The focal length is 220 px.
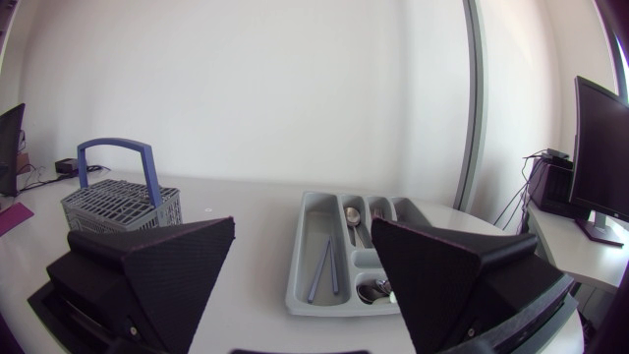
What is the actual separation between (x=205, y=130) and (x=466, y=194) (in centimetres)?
94.7

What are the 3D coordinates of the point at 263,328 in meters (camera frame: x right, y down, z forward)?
(-0.052, 0.203, 0.221)

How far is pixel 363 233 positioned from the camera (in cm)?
45.9

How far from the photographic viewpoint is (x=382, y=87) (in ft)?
2.47

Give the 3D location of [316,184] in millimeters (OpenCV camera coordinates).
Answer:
(43, 69, 830)

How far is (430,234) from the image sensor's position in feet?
0.20

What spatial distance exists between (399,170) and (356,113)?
283 mm

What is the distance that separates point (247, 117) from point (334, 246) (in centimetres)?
55.3

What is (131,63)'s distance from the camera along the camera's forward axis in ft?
2.28

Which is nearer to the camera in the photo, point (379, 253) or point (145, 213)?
point (379, 253)

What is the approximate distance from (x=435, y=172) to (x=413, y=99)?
32.0 cm

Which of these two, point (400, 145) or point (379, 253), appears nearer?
point (379, 253)

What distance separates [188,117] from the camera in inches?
30.03

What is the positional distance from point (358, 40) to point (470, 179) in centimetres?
61.9

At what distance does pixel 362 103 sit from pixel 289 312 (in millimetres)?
707

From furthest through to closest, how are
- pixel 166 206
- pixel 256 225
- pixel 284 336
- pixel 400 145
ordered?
pixel 400 145 → pixel 256 225 → pixel 166 206 → pixel 284 336

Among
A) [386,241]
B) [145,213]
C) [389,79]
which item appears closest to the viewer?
[386,241]

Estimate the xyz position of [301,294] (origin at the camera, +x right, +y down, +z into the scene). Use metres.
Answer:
(-0.006, 0.185, 0.284)

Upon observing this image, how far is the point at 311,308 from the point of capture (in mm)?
228

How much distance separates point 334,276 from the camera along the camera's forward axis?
32.8cm

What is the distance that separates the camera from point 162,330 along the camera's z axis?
4.2cm

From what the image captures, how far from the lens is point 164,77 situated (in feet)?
2.37

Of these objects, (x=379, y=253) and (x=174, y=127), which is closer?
(x=379, y=253)
